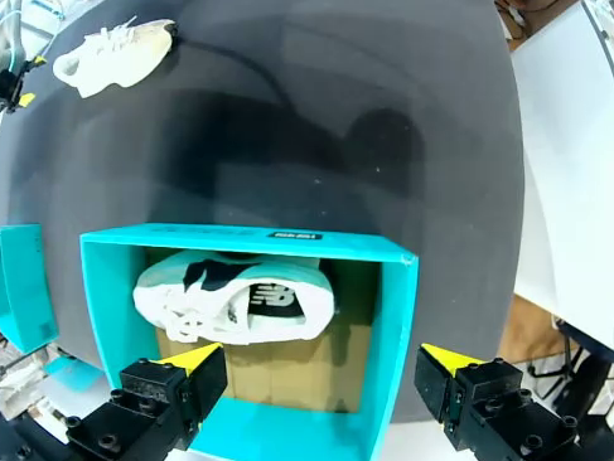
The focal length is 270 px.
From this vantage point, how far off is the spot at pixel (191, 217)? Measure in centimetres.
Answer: About 36.7 centimetres.
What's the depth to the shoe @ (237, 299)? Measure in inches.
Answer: About 10.4 inches.
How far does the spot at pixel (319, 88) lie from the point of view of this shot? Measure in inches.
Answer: About 13.2 inches.
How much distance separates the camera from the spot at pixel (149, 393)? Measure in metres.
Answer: About 0.062 metres.
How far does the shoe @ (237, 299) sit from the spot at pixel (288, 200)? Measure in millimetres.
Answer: About 148 millimetres.
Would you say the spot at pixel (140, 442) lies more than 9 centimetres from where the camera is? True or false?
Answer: False.
